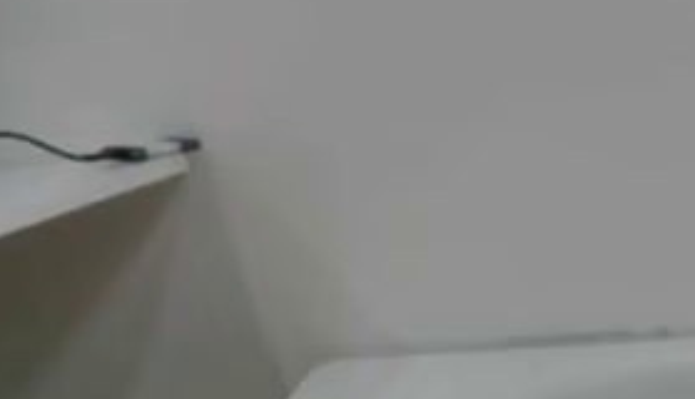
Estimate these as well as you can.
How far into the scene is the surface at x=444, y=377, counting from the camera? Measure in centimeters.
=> 68.5 centimeters.
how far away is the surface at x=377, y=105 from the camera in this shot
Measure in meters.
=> 0.728 meters.
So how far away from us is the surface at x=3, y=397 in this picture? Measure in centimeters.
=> 88.9 centimeters.
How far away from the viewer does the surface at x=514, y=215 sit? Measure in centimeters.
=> 71.3 centimeters.
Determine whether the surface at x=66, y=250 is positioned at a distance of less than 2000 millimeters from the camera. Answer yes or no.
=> Yes.
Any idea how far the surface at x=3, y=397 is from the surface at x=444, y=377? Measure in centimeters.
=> 46.9 centimeters.
